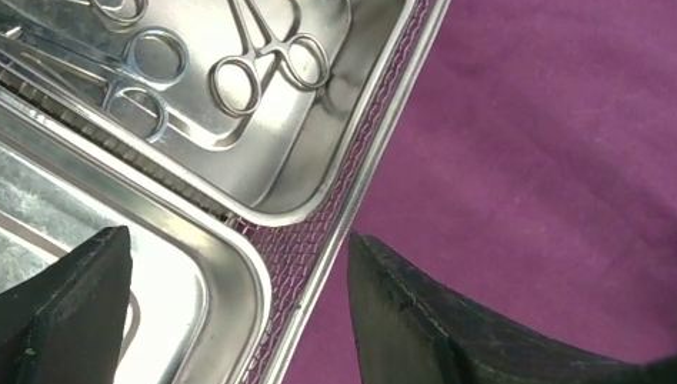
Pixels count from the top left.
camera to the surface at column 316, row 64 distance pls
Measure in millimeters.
The depth is 314 millimeters.
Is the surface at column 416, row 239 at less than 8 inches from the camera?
Nope
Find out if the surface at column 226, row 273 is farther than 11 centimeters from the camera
Yep
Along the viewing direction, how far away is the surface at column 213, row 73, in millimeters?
Around 281 millimeters.
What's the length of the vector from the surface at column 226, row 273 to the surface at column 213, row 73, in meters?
Estimated: 0.095 meters.
